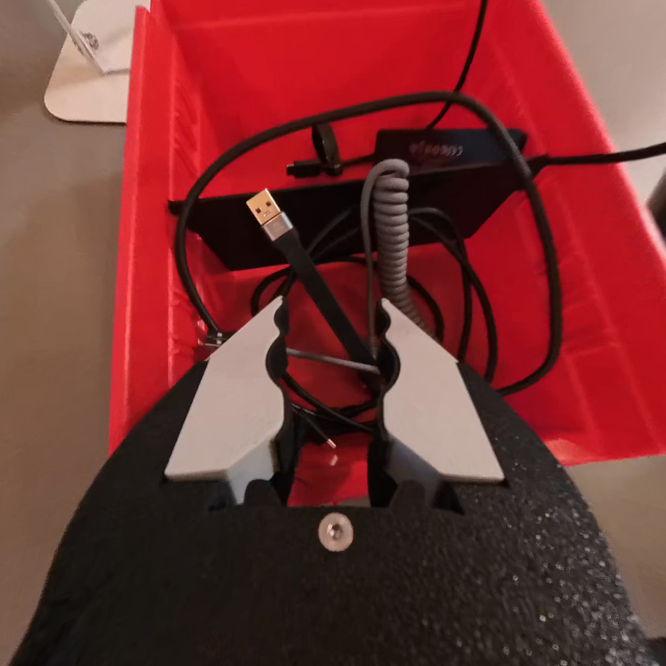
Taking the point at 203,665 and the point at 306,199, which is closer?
the point at 203,665

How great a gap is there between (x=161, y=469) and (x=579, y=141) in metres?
0.214

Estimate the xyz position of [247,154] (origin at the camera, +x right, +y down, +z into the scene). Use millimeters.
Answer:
(-74, -154, 248)

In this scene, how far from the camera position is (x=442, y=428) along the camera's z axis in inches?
2.85

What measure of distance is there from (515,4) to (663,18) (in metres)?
0.317

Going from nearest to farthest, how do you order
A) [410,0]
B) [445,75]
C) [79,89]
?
[410,0] → [445,75] → [79,89]

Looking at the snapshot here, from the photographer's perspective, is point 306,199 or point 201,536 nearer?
point 201,536

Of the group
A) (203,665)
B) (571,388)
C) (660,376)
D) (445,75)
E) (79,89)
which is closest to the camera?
(203,665)

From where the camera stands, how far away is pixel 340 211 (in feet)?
0.539

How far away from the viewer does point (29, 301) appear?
0.215 m

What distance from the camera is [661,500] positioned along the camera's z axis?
188 mm

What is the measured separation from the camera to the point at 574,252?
0.484 ft

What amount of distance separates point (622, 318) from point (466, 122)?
6.95 inches

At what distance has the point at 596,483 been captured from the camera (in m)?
0.190

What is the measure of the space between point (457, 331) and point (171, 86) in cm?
23.7

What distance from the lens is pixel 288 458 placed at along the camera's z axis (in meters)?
0.078

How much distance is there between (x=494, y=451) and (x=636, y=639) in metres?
0.031

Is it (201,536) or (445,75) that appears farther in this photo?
(445,75)

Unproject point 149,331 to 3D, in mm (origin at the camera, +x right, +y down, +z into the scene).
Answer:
(-74, -1, 118)

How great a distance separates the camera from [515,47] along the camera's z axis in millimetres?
168

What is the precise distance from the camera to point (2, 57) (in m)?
0.275

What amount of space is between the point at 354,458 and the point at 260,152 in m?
0.253

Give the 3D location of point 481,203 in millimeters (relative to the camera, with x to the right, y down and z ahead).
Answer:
(93, -81, 180)
